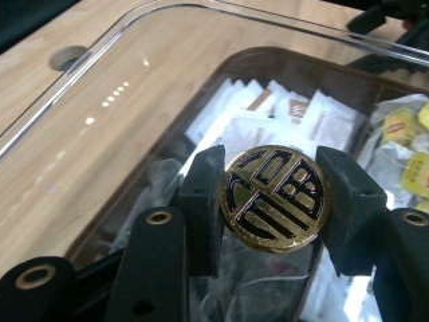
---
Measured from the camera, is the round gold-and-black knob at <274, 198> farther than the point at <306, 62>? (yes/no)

No

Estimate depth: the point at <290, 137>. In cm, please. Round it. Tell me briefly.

About 23 cm from the camera.

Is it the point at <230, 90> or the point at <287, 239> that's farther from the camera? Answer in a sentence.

The point at <230, 90> sits farther back.

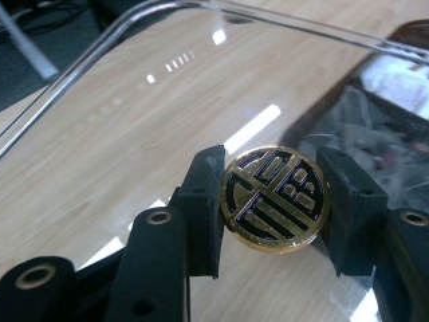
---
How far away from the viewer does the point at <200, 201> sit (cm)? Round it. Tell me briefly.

7 cm or so.

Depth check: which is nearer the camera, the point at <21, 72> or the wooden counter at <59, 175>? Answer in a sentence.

It's the wooden counter at <59, 175>.

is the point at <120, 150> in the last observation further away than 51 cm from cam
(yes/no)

No

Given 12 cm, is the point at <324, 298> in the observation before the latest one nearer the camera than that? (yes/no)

No

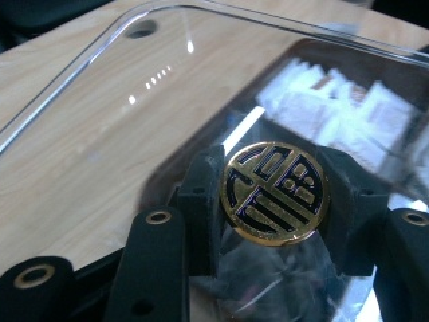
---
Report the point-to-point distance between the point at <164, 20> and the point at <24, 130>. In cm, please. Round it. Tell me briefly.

Somewhere around 23 cm.

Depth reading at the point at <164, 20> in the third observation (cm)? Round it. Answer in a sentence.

I'd say 41 cm.

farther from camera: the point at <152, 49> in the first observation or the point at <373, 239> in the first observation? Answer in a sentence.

The point at <152, 49> in the first observation is further away.

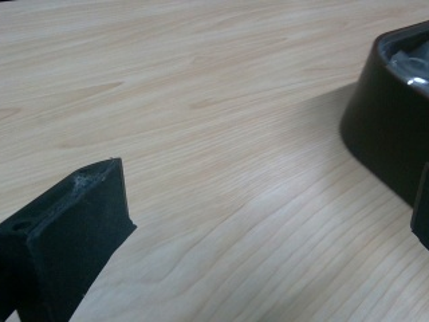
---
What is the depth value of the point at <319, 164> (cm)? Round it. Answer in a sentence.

It's about 19 cm away.

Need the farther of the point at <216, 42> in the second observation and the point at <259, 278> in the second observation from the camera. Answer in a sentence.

The point at <216, 42> in the second observation lies farther out.

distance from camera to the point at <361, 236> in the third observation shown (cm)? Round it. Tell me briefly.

Close to 7 cm.

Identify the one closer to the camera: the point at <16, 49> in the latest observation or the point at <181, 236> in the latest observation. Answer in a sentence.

The point at <181, 236> in the latest observation is the nearer one.

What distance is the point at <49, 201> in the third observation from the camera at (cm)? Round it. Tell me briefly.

25 cm or so.

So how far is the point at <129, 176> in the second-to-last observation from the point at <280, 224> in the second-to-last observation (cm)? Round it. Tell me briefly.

roughly 19 cm

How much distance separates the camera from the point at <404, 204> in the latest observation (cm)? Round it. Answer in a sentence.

The depth is 17 cm.

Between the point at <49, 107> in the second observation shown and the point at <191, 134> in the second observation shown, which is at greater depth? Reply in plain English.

Looks like the point at <49, 107> in the second observation shown.

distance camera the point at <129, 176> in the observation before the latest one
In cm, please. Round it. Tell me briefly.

Roughly 26 cm.

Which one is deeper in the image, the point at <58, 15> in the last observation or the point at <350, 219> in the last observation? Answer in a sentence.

The point at <58, 15> in the last observation is further.

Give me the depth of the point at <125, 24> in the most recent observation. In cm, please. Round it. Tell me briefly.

Estimated at 31 cm.

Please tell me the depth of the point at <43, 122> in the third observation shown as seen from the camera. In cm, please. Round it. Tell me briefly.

About 30 cm from the camera.

